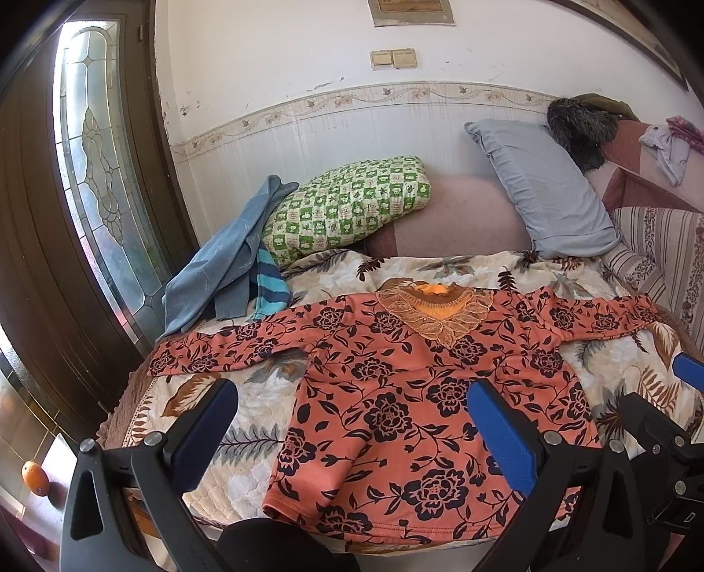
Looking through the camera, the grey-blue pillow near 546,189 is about 601 mm away.
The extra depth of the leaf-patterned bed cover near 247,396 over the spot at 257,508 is 153 mm.
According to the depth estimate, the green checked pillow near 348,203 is 721 mm from the camera.
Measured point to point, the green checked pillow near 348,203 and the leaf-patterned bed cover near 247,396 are 559 mm apart.
